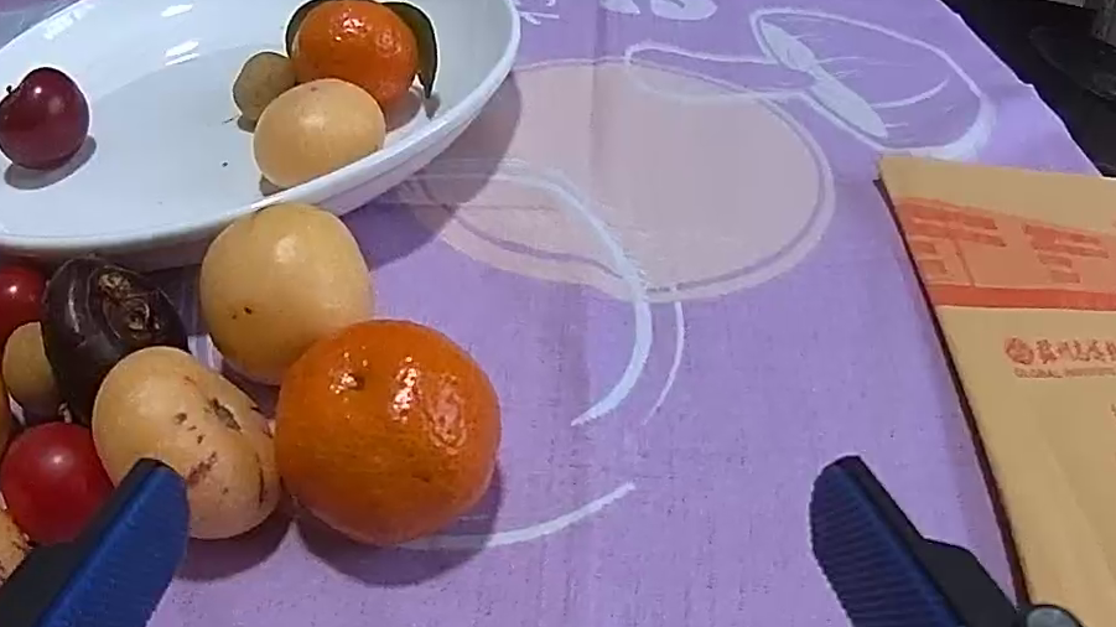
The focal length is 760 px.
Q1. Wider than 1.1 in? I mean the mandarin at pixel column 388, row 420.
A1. yes

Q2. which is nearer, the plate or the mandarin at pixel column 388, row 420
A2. the mandarin

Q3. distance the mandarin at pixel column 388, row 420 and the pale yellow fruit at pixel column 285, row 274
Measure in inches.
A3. roughly 2.0 in

